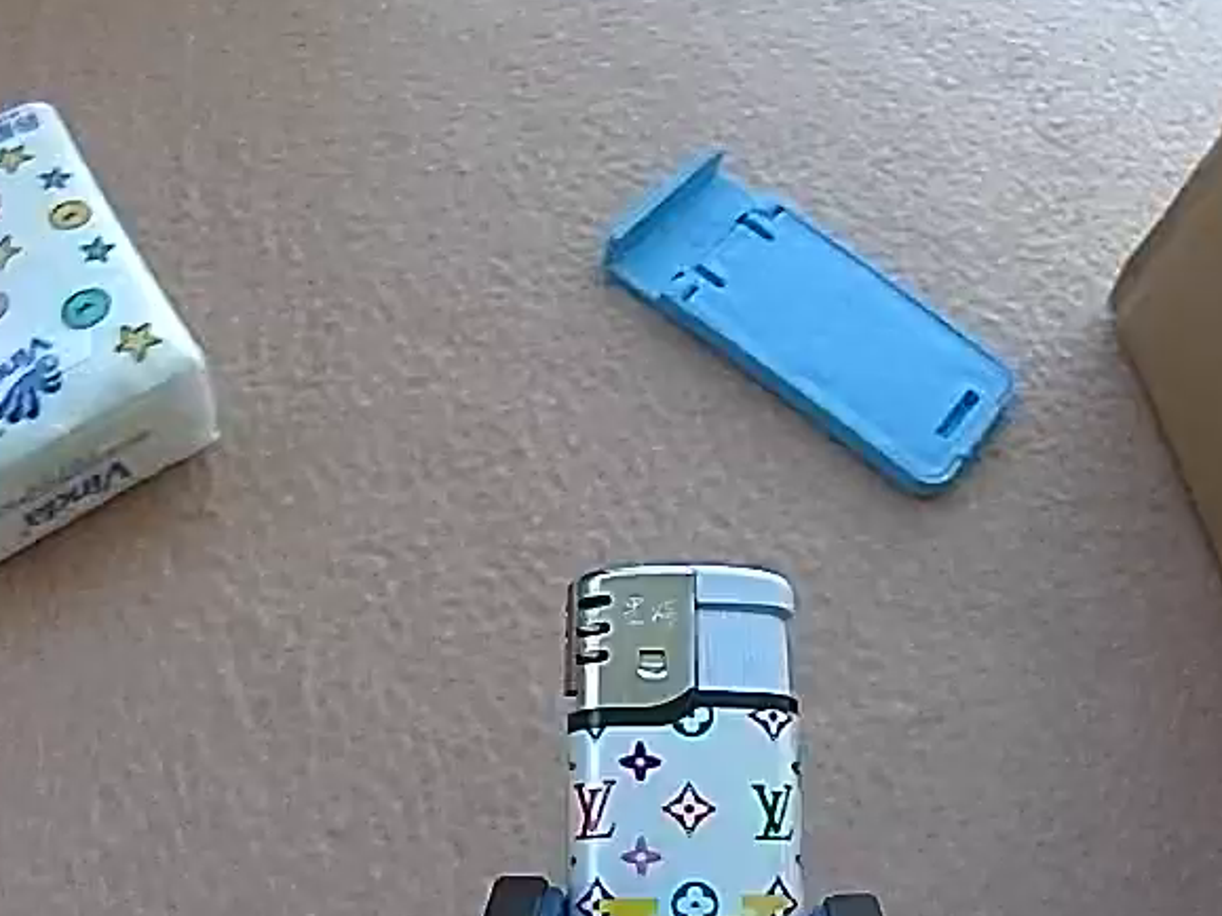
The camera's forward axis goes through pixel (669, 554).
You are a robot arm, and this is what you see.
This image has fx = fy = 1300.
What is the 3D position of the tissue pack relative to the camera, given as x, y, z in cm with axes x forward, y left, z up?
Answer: (18.0, 10.6, 3.8)
